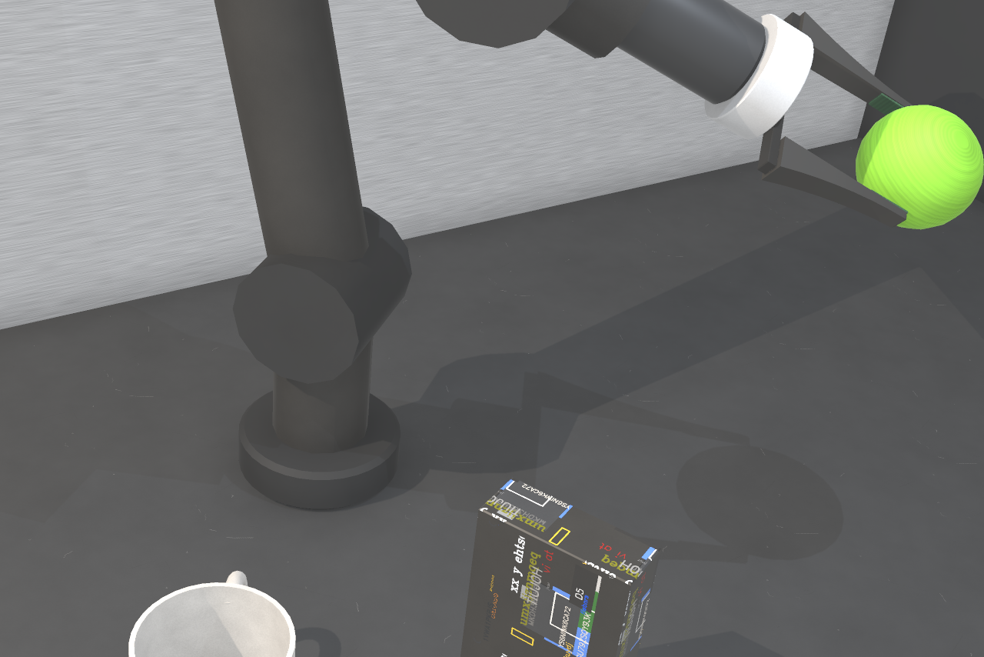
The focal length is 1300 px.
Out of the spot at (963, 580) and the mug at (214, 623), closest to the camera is the mug at (214, 623).
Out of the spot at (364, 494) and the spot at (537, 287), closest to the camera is the spot at (364, 494).
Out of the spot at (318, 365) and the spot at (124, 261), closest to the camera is the spot at (318, 365).
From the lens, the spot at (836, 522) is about 99.3 cm away.
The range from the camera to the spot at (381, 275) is 89.4 cm.
